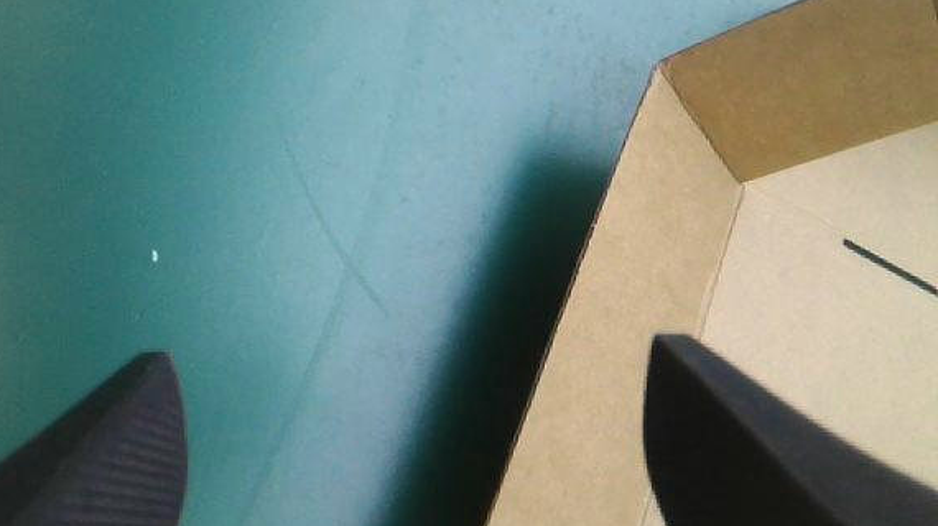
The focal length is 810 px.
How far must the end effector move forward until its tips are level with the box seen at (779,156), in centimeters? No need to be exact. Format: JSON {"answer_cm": 22}
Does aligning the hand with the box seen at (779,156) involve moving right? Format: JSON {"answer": true}
